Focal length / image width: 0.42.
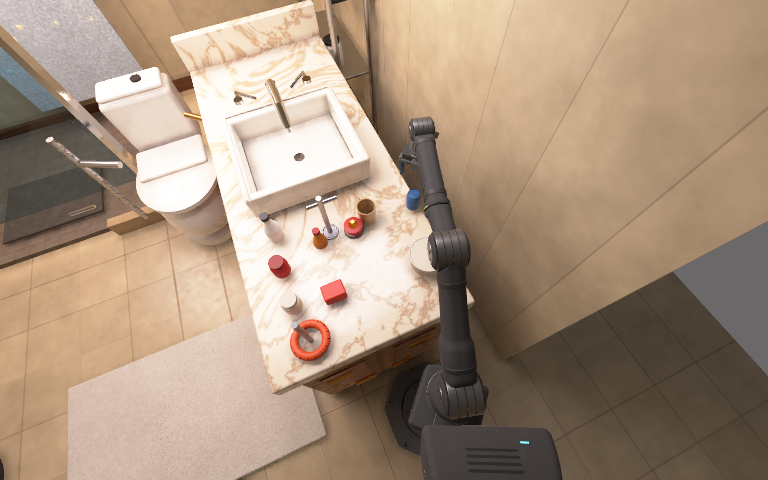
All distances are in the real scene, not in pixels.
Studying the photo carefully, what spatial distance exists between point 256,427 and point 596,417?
182.7cm

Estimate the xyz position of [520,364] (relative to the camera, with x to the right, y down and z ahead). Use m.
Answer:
(0.787, 0.718, 1.950)

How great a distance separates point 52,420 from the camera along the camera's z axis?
6.195 ft

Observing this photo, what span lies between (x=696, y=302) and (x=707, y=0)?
88.29 inches

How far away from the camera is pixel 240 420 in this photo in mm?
1837

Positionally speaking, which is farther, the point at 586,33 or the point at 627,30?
the point at 586,33

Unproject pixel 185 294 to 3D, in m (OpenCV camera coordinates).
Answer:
(-1.298, 0.356, 2.210)

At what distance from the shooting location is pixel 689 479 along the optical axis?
66.07 inches

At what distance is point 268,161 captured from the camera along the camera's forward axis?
151.5 cm

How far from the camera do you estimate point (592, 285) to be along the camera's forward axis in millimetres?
1009

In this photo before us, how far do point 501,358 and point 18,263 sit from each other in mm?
3288

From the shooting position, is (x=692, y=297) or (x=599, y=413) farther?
(x=692, y=297)

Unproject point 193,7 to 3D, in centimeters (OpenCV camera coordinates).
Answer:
(-151.3, -184.7, 268.6)

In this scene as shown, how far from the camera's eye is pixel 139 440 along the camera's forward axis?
5.931ft

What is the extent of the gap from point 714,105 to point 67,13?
3363 millimetres

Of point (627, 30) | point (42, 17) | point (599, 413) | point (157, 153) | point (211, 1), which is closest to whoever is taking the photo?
point (627, 30)

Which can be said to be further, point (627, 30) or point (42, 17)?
point (42, 17)

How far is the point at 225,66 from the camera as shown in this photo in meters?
1.852

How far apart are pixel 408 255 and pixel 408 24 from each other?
1019 millimetres

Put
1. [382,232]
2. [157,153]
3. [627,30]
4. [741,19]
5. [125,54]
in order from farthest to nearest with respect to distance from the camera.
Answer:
[125,54], [157,153], [382,232], [627,30], [741,19]

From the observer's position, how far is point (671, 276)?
2167 mm

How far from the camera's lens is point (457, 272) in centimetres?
85.5

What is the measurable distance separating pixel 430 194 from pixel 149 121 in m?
1.895
